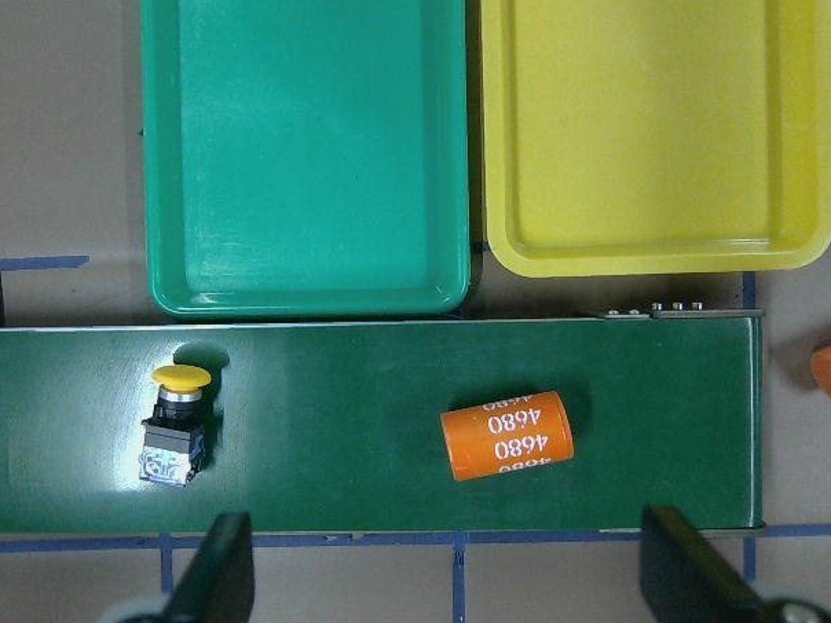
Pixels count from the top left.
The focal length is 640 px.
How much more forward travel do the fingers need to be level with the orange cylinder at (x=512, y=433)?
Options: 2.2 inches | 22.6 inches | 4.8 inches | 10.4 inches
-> 10.4 inches
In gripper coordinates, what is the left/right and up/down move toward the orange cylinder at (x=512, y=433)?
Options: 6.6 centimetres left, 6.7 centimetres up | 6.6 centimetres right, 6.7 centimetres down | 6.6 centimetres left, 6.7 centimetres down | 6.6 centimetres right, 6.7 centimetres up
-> 6.6 centimetres right, 6.7 centimetres down
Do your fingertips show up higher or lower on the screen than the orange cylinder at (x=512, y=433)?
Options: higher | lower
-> lower
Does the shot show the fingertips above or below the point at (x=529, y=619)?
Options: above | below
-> above
